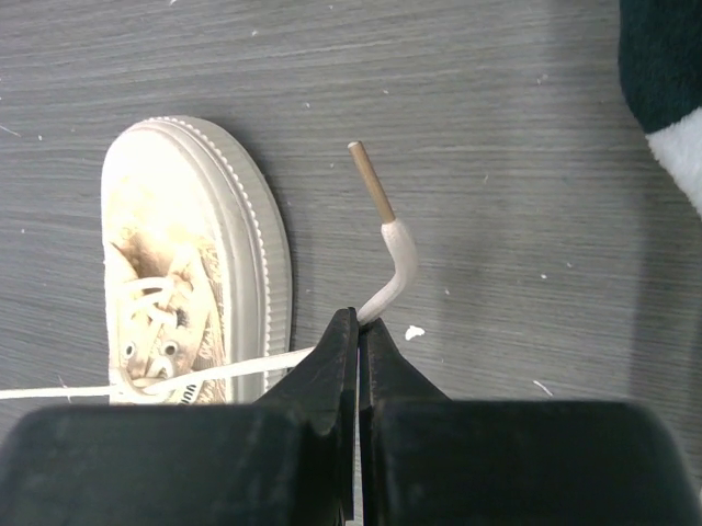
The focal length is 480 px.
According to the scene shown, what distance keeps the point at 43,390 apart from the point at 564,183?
1.300 feet

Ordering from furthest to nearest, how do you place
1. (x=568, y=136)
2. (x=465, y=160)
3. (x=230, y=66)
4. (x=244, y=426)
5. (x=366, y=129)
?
(x=230, y=66) → (x=366, y=129) → (x=465, y=160) → (x=568, y=136) → (x=244, y=426)

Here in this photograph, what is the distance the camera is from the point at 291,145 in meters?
0.26

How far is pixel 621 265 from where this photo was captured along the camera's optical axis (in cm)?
19.3

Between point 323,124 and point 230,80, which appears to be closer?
point 323,124

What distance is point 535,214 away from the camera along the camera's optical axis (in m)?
0.21

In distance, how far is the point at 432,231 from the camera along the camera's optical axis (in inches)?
8.95

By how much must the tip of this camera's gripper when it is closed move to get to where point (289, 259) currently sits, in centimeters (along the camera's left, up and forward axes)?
(3.6, 2.2, 10.6)

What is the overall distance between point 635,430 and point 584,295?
0.18 metres

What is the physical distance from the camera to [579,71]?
0.637 feet

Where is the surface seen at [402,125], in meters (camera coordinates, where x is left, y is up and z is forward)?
(-0.025, 0.067, 0.230)

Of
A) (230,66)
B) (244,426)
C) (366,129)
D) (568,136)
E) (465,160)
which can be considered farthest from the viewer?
(230,66)

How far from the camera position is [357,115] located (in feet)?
0.79

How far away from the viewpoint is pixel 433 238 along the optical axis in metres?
0.23

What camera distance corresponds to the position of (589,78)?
19.3cm

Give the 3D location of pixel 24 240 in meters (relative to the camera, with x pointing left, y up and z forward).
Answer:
(0.248, 0.017, 0.368)

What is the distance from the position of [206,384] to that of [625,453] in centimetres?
21.9

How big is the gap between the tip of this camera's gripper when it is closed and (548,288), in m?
0.10

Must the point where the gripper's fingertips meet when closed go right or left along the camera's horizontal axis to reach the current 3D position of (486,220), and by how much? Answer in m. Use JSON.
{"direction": "right", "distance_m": 0.059}

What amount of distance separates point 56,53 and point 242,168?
7.85 inches

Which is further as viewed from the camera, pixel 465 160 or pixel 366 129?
pixel 366 129

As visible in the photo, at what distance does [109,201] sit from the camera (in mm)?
249

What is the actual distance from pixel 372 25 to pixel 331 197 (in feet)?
0.28

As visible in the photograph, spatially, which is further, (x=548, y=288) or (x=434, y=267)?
(x=434, y=267)

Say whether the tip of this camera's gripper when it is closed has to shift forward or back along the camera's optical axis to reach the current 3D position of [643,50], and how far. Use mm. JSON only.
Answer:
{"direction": "back", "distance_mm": 30}

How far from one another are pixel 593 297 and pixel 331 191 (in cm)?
13.6

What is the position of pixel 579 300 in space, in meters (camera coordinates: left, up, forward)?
(-0.099, -0.016, 0.201)
